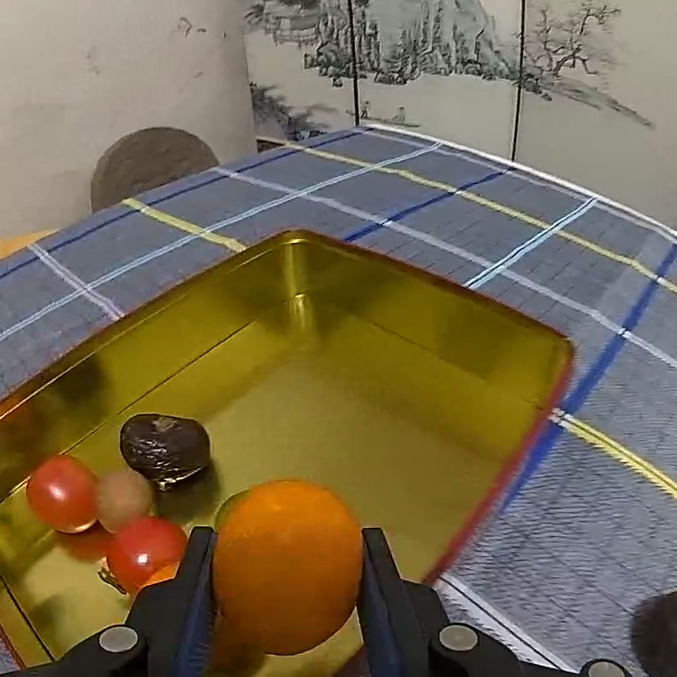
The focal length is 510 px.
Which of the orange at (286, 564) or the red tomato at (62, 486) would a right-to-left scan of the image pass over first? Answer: the orange
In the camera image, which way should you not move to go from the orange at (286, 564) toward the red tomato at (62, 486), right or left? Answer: right
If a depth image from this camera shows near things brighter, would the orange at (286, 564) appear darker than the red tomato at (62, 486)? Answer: no
